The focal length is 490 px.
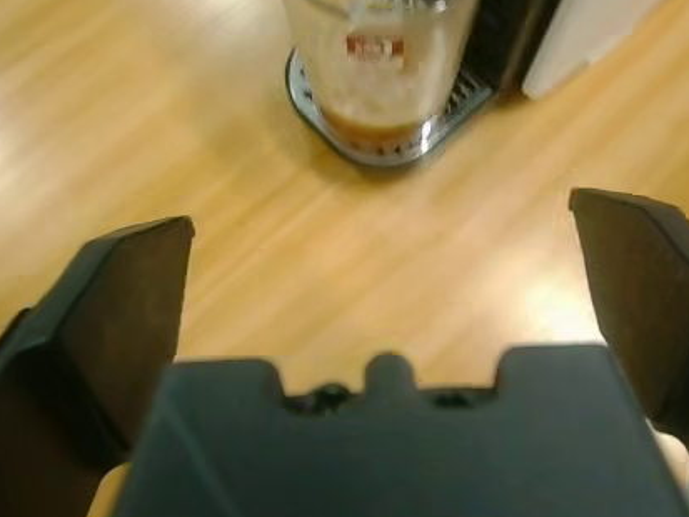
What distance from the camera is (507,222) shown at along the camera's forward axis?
0.236 meters

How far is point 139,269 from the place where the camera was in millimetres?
100

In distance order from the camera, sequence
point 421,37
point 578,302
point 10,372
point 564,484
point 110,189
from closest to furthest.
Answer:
point 564,484 < point 10,372 < point 421,37 < point 578,302 < point 110,189

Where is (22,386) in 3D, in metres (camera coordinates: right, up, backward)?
(-0.046, -0.018, -0.074)

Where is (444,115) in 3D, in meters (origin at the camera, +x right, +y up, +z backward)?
(0.046, 0.066, -0.225)

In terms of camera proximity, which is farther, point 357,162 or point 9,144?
point 9,144

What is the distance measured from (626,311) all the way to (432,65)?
0.377 feet

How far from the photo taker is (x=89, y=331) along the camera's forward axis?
0.083m

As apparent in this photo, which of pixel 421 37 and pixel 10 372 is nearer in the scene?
pixel 10 372

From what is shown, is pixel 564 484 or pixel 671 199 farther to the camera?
pixel 671 199

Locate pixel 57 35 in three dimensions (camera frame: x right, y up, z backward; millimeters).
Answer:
(-154, 120, -275)

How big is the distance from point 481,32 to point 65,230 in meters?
0.212

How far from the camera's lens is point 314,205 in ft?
0.797

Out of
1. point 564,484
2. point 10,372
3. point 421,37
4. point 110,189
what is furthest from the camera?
point 110,189

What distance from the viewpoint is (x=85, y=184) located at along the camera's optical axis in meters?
0.252

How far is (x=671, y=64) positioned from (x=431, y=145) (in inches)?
5.91

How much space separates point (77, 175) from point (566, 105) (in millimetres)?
250

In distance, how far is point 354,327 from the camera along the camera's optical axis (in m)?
0.226

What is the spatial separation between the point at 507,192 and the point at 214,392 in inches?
8.41

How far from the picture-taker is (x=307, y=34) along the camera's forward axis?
0.166 metres

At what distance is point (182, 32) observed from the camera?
0.273m

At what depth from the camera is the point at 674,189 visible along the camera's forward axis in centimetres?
23.6

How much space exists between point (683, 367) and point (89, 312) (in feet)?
0.315
